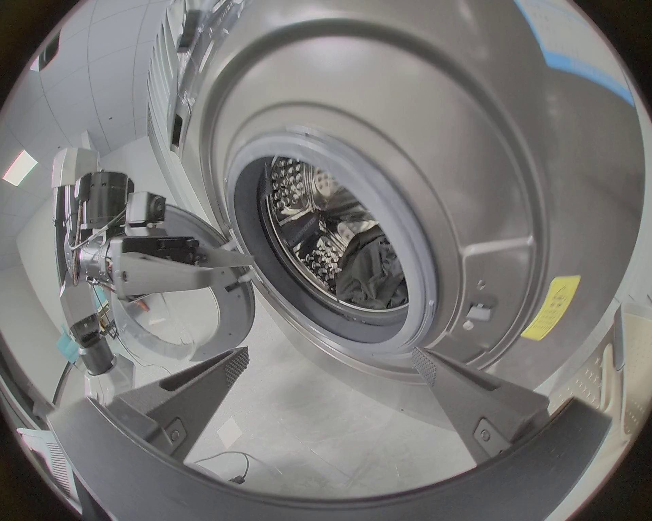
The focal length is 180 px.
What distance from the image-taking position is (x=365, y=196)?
110mm

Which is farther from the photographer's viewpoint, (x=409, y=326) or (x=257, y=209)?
(x=257, y=209)

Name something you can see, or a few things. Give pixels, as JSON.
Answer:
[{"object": "thin cable", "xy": [238, 478]}]

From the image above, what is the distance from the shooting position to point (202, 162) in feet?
0.743

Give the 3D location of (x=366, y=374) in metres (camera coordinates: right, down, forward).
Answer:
(0.079, 0.226, 0.306)

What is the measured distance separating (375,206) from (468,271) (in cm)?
7.4

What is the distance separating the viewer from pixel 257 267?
0.346 m

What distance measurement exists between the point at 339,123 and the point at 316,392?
670 millimetres

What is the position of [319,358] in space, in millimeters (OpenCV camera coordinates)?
(-19, 284, 470)

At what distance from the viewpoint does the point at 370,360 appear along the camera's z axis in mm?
277

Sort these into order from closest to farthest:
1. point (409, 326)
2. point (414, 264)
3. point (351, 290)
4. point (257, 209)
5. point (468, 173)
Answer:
point (468, 173)
point (414, 264)
point (409, 326)
point (257, 209)
point (351, 290)

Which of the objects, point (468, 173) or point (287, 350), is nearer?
point (468, 173)

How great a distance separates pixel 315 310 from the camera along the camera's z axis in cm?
36.6

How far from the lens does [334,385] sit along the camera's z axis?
0.507 meters

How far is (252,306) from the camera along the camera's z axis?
0.397 metres

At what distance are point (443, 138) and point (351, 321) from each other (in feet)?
1.032

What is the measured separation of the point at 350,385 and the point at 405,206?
1.810ft

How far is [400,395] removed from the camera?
0.902 feet
